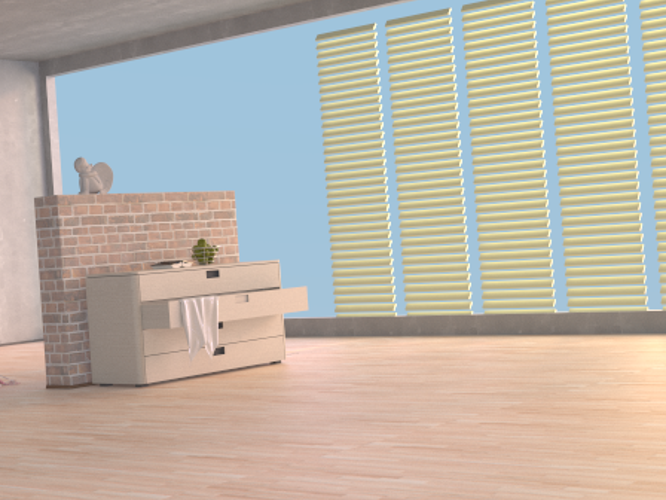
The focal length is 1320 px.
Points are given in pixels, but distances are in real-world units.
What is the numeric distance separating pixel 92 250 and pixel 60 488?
11.0 ft

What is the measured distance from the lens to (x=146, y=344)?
22.9ft

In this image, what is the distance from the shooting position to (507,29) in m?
8.67

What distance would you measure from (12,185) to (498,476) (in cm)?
834

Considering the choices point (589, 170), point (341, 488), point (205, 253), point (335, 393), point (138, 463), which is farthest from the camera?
point (589, 170)

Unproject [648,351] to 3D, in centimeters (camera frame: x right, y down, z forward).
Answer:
(167, 54, 702)

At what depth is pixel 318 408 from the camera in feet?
18.4

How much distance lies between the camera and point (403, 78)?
9198mm

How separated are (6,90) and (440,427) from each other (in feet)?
24.9

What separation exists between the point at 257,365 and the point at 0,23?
3.58 m

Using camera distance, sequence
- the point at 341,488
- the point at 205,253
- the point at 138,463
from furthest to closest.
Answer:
the point at 205,253 > the point at 138,463 > the point at 341,488

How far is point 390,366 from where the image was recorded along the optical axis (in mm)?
7165

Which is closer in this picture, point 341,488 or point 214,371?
point 341,488

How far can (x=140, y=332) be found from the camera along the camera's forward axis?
694 cm

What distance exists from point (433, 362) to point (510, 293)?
1667mm

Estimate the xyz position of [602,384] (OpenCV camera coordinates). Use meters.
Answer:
(1.17, 0.58, 5.76)

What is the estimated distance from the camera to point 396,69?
924 centimetres

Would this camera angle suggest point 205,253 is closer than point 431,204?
Yes

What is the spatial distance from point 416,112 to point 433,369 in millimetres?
2781

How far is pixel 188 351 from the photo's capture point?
7205 mm

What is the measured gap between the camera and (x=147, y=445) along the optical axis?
4.85m

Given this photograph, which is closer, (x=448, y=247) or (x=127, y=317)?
(x=127, y=317)

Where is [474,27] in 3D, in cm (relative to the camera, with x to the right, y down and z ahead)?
(95, -148, 881)
